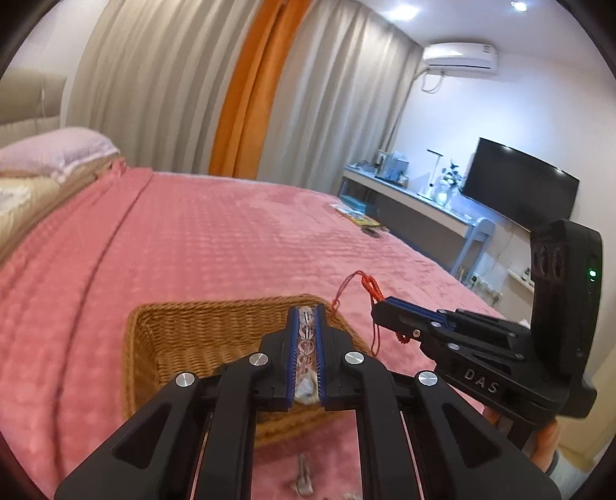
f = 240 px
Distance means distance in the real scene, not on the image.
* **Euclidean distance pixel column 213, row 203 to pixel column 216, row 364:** 676 mm
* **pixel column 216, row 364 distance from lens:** 258 mm
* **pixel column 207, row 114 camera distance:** 1461 mm
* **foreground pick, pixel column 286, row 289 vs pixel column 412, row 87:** pixel column 286, row 289
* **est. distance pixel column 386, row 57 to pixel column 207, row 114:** 1918 mm
